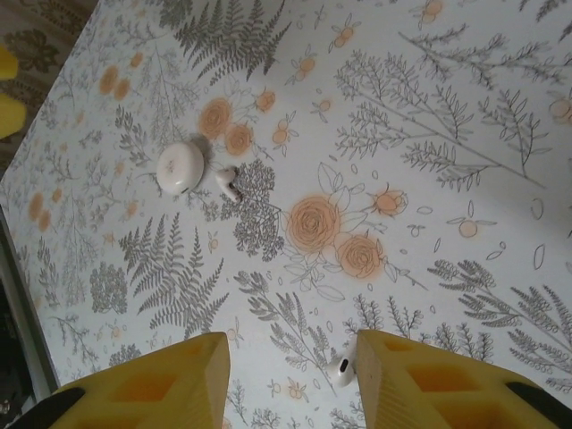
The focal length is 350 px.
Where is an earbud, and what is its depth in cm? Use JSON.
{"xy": [225, 176], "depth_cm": 28.6}
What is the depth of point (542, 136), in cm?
18.3
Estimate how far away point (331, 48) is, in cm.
26.7
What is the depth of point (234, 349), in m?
0.26
